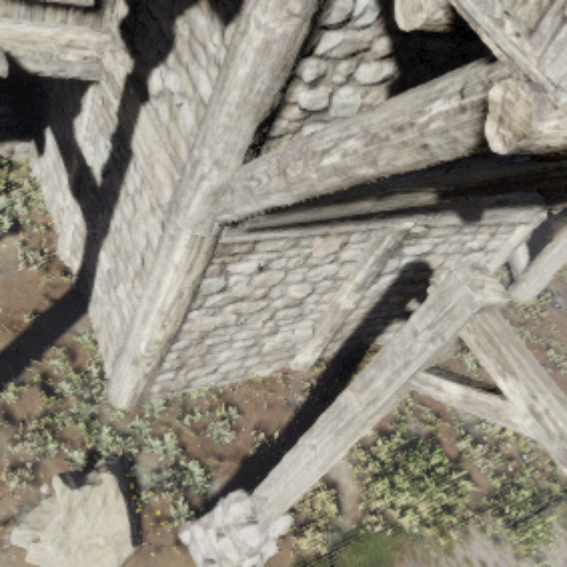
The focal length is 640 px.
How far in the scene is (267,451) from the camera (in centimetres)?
810

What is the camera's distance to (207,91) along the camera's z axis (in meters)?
5.54

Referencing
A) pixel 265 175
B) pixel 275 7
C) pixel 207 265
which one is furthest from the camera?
pixel 207 265

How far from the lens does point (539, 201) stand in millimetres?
8392

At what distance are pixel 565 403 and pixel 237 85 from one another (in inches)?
126

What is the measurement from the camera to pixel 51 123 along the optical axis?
30.4 ft

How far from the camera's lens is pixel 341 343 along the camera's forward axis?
937cm

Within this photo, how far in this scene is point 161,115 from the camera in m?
6.29

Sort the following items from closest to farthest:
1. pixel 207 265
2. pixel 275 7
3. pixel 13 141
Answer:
1. pixel 275 7
2. pixel 207 265
3. pixel 13 141

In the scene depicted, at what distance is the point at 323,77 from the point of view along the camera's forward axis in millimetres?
5405

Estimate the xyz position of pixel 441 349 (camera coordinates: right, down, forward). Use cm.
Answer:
(98, 44, 425)

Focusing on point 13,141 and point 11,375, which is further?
point 13,141

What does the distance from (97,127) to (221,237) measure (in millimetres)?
2617

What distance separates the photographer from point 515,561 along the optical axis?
8.19 metres

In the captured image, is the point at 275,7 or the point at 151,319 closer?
the point at 275,7

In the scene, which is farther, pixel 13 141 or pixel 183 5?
pixel 13 141

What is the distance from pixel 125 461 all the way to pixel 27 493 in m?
1.17

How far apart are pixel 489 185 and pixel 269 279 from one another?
254 cm

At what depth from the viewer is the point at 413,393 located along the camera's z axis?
9.64 metres

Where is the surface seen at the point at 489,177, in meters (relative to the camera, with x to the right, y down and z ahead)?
(1.68, -0.86, 5.70)

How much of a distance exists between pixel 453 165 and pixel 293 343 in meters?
3.72

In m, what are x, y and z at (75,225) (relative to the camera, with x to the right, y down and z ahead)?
(-2.96, -0.80, 8.79)

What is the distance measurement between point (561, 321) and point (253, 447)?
6.59m
